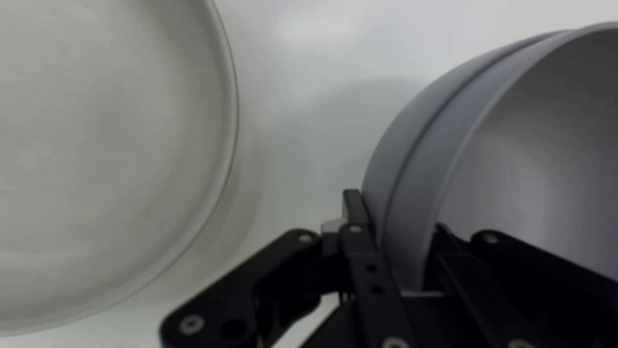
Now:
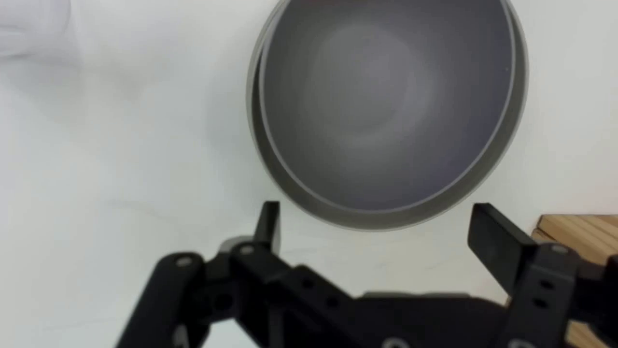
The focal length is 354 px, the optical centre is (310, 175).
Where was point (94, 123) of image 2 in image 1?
out of view
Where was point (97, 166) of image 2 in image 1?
out of view
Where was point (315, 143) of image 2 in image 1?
out of view
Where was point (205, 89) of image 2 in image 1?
out of view
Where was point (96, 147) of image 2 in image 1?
out of view
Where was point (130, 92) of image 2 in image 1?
out of view
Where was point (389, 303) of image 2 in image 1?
on the gripper
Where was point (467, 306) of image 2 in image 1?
on the gripper
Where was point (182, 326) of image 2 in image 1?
on the gripper
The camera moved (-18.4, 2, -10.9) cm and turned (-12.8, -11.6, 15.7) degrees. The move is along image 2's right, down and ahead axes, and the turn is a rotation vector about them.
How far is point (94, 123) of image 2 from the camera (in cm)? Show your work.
In image 1: out of view, so can't triangulate
Estimated depth ≈ 30.1 cm
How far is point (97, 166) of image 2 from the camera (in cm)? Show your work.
In image 1: out of view, so can't triangulate
Estimated depth ≈ 31.7 cm
